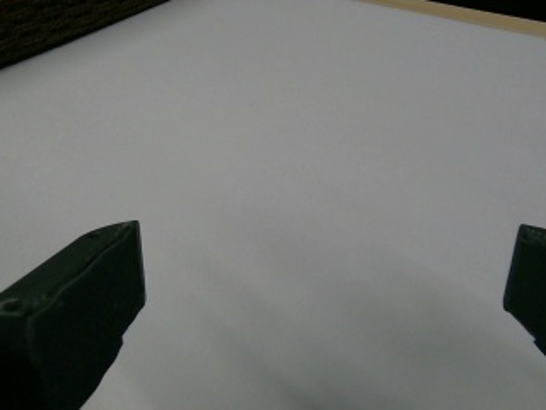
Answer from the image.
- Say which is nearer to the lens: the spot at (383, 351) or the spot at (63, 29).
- the spot at (383, 351)
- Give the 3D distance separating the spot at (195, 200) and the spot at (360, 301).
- about 0.112m
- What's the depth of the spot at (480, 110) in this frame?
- about 0.259m
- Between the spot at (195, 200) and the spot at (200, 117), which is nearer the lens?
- the spot at (195, 200)
